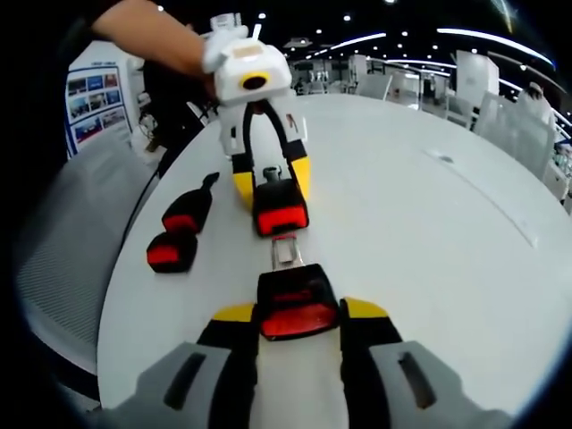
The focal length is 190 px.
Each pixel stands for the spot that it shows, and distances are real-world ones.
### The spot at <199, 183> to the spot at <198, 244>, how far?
16.0cm

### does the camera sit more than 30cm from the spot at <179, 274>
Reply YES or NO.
NO

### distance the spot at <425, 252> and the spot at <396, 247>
3.2cm

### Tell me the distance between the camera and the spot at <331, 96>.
116.0cm

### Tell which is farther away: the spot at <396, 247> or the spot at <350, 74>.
the spot at <350, 74>

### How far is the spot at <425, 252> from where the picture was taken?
14.5cm

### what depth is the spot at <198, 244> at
19.2cm

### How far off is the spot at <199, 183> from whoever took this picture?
30.7cm

